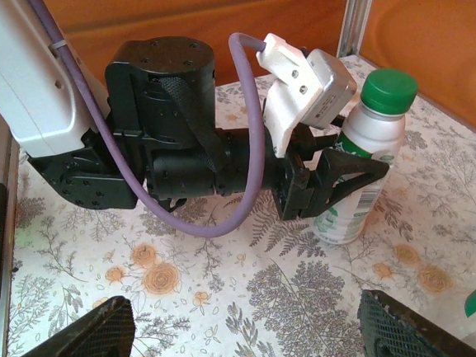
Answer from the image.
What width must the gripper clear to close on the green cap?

1.5 inches

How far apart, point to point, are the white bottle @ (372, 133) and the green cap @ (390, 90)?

1.5 inches

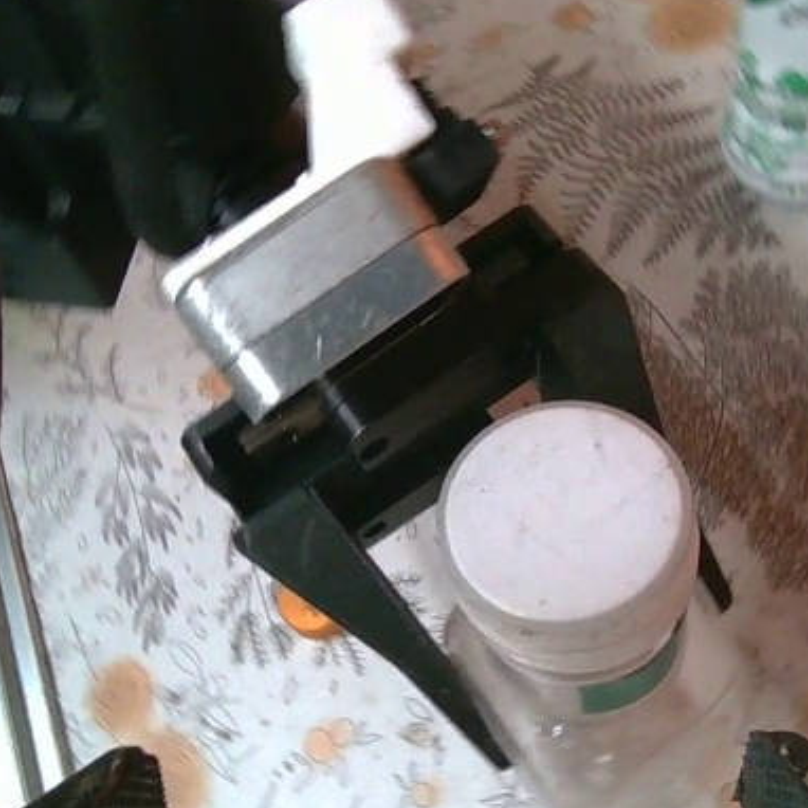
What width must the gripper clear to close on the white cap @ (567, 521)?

1.4 inches

